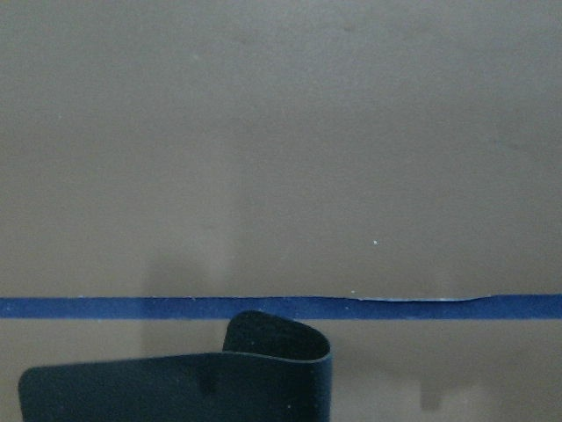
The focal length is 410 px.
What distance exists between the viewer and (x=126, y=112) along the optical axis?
0.585 feet

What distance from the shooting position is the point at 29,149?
0.185 m

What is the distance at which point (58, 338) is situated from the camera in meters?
0.189

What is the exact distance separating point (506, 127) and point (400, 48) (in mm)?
52

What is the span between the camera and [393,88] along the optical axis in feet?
0.540

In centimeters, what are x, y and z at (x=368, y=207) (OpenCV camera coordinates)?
(3.6, -0.1, 16.9)

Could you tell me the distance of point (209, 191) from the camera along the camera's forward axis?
0.176m

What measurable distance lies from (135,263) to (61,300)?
0.041m

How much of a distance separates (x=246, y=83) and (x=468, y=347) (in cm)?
14.4

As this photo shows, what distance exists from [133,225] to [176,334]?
52mm

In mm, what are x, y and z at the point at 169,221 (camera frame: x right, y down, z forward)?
(-49, 5, 179)

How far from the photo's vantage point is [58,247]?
18.6 centimetres

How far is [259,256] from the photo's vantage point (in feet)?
0.575

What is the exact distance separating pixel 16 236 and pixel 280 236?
0.124 metres

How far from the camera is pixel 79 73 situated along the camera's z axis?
0.590 ft

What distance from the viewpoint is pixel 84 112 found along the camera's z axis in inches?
7.11

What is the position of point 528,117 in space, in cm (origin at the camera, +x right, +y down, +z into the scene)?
(9.7, -3.6, 15.9)

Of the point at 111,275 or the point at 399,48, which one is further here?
the point at 111,275

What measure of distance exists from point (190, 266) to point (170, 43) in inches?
3.81
